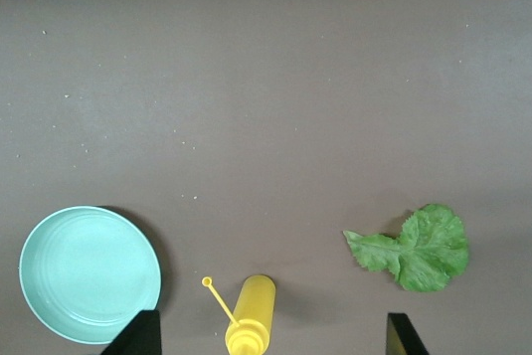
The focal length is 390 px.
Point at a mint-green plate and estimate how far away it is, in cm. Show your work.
Location: (88, 265)
Edges: (34, 313), (140, 231)
Size in pixels = √((140 - 34)² + (313 - 231)²) = 134 px
Actual size ≈ 19.4 cm
Distance from the camera = focal length × actual size / size in pixels = 390 × 19.4 / 134 = 56.5 cm
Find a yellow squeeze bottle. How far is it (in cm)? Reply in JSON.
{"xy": [248, 331], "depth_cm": 40.0}
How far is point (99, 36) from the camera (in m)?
0.513
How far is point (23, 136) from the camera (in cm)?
53.4
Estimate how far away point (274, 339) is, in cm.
55.7
